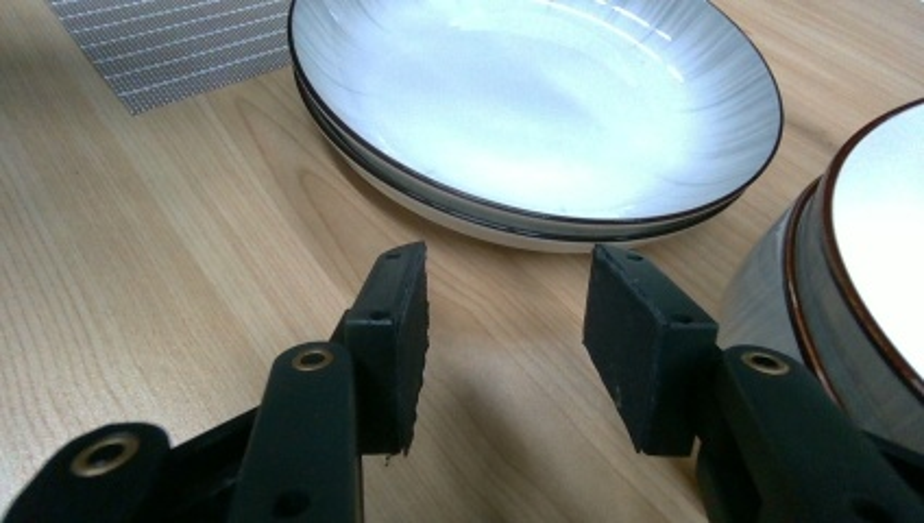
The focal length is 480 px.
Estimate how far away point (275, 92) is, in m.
0.198
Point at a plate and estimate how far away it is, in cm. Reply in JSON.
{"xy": [521, 99], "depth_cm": 20.4}
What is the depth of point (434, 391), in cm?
13.4
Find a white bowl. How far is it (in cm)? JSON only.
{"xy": [872, 219], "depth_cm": 8.7}
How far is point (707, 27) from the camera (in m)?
0.203
